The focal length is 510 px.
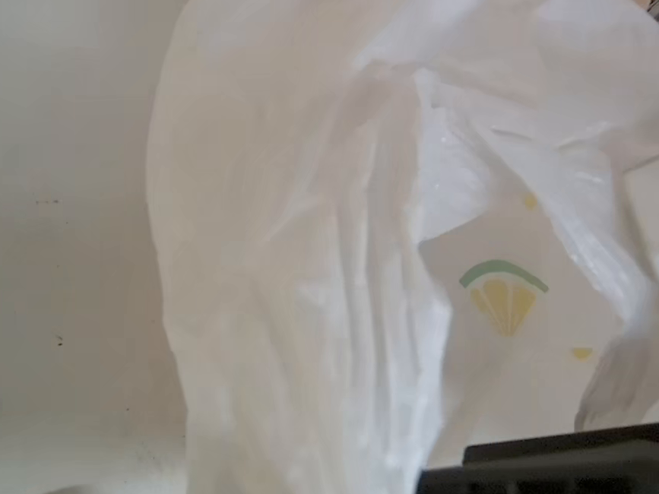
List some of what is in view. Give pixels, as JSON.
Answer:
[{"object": "bag", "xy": [308, 301]}]

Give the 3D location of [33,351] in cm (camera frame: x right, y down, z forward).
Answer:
(-12.1, 4.1, 21.8)

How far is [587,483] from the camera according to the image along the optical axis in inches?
3.96

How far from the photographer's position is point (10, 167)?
0.794 ft

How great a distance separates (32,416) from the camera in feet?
0.687

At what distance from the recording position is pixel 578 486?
0.101 m

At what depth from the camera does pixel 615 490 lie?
0.313 feet

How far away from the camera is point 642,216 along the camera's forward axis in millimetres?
122

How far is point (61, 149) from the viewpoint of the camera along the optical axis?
25.5 centimetres

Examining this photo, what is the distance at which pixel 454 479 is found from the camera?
0.126 metres
